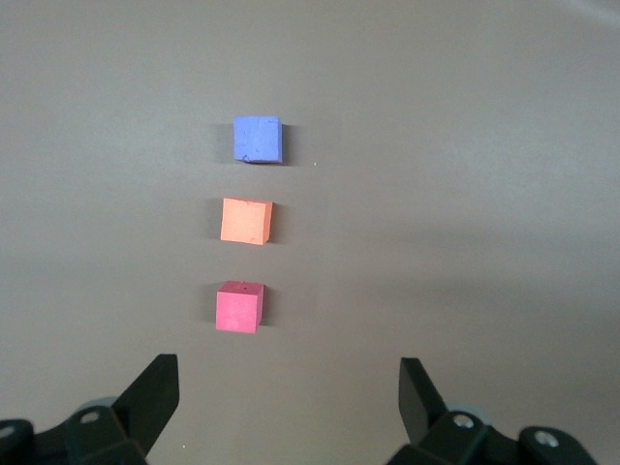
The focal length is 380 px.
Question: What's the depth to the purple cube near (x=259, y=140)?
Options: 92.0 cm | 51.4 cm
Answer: 51.4 cm

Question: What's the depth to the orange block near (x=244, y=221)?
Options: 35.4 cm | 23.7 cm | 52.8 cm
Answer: 52.8 cm

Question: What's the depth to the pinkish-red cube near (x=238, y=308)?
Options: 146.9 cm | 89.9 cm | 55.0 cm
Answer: 55.0 cm

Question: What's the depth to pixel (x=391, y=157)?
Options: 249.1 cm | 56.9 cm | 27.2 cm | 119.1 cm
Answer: 56.9 cm

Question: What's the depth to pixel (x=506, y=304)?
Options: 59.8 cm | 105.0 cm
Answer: 59.8 cm

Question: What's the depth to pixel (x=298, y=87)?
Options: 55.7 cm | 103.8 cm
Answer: 55.7 cm

